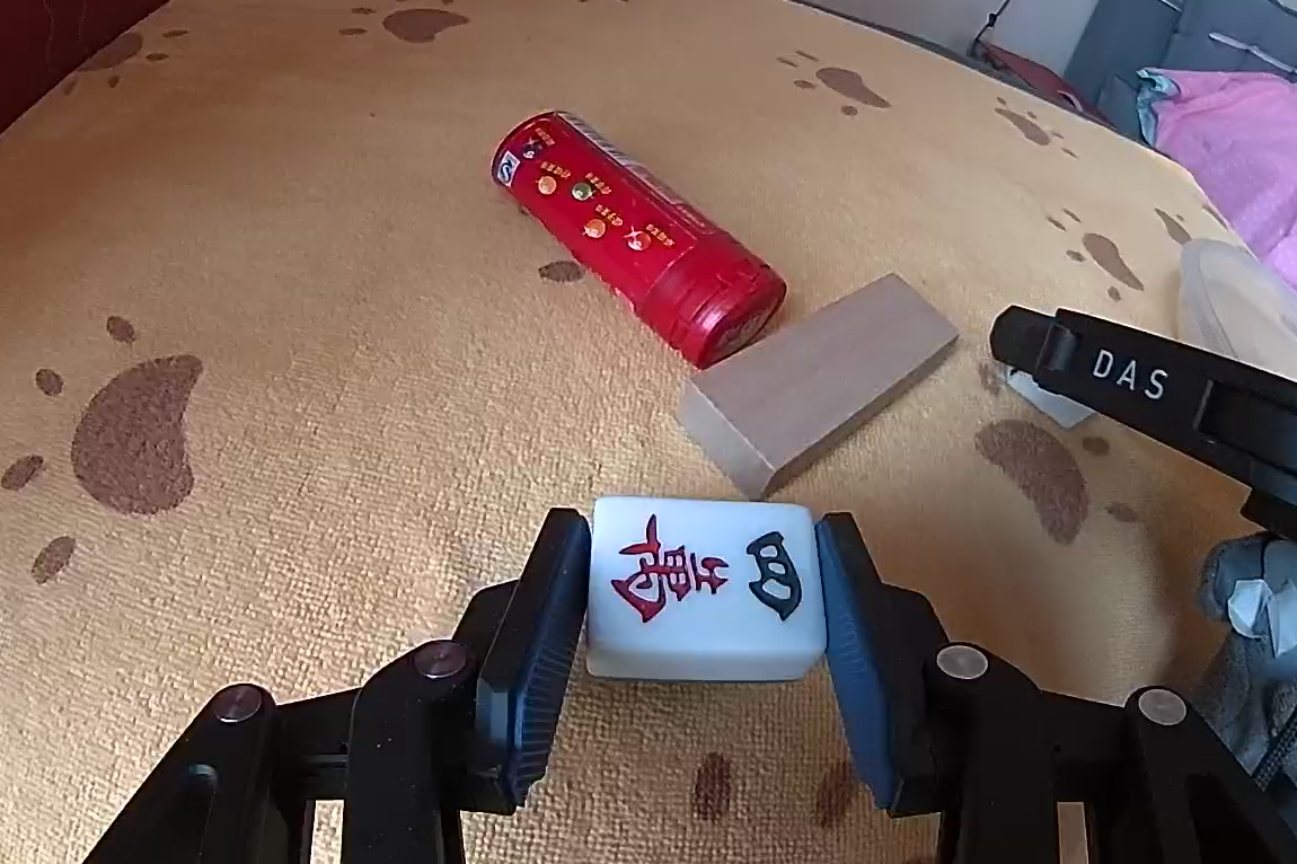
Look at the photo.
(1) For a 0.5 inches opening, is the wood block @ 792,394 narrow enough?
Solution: No.
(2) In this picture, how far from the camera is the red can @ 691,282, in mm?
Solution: Roughly 165 millimetres from the viewpoint.
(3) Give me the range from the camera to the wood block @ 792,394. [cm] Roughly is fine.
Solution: 16 centimetres, roughly.
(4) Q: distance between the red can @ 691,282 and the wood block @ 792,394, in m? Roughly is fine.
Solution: It comes to 0.04 metres.
